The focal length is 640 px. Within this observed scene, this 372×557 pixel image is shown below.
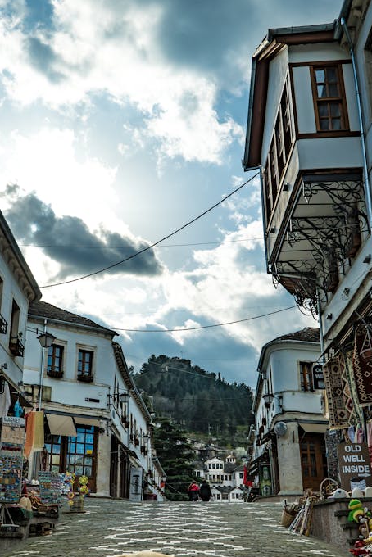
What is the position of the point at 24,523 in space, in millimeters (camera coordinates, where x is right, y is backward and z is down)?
(-3765, -14371, 5710)

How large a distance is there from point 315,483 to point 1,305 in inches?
784

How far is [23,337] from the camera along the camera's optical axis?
22.5m

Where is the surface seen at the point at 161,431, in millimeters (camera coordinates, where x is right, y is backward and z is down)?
(-2576, -66747, 16258)

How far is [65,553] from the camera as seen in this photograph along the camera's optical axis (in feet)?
36.9

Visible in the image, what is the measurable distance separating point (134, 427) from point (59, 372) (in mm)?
14590

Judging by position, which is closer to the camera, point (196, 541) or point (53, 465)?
point (196, 541)

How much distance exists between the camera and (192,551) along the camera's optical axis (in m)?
10.9

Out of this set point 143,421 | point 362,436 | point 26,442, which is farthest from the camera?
point 143,421

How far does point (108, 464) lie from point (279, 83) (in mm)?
22223

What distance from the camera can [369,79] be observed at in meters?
15.5

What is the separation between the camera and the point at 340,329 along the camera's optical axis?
1774 cm

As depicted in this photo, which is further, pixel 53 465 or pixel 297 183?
pixel 53 465

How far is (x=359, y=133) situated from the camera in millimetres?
15625

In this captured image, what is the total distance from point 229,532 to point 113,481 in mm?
22042

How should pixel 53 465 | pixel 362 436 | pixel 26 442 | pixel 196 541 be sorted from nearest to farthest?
pixel 196 541 → pixel 362 436 → pixel 26 442 → pixel 53 465

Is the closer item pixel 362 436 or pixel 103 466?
pixel 362 436

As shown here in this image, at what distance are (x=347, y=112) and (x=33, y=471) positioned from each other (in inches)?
689

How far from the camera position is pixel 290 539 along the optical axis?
13.7m

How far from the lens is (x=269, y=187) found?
19.9 meters

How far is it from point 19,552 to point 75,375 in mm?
21504

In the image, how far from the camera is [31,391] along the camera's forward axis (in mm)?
31091

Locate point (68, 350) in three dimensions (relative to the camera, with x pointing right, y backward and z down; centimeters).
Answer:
(-631, -3371, 385)
